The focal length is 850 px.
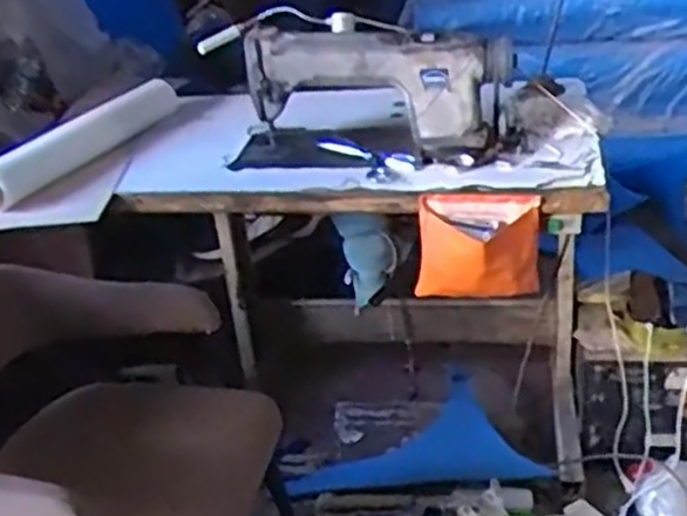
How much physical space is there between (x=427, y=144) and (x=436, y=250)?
19.3cm

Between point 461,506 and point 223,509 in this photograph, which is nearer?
point 223,509

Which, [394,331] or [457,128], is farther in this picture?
[394,331]

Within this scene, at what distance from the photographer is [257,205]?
159.3 centimetres

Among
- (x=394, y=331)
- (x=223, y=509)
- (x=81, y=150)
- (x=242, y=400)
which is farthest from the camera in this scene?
(x=394, y=331)

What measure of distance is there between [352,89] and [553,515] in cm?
99.4

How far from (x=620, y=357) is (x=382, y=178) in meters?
0.68

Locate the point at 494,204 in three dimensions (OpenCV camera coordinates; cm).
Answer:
(26.4, -9.3, 148.9)

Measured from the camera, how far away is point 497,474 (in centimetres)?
191.2

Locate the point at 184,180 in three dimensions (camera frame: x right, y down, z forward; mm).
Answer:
(-305, -149, 1619)

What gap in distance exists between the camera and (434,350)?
7.367 feet

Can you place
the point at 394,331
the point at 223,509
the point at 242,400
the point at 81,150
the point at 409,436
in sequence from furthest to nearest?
the point at 394,331
the point at 409,436
the point at 81,150
the point at 242,400
the point at 223,509

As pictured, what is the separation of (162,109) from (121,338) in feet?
2.10

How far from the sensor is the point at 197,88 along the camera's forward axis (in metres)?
2.10

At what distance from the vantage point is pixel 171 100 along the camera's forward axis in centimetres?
200.0

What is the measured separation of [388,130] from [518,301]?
60.7 centimetres

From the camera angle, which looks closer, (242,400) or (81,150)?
(242,400)

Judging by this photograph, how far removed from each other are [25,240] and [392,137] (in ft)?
2.79

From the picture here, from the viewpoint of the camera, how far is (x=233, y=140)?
1.71 metres

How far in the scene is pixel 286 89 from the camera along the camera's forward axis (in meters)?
1.59

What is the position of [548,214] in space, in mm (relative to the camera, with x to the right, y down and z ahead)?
(349, -75, 1451)

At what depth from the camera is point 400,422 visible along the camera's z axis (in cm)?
203.9

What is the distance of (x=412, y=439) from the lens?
76.61 inches
